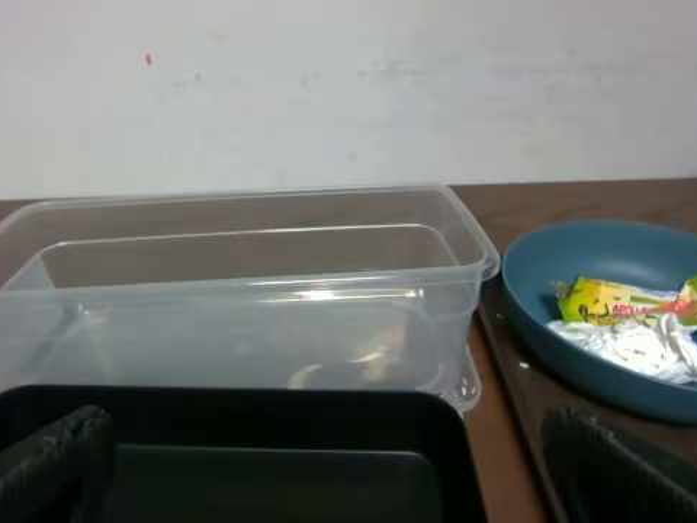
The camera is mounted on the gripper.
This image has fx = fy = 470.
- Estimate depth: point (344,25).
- 0.520m
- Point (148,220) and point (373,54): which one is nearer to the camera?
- point (148,220)
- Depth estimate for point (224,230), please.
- 0.367m
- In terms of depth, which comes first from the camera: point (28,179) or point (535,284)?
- point (535,284)
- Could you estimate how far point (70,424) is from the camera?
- 0.078m
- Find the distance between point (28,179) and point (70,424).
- 0.649m
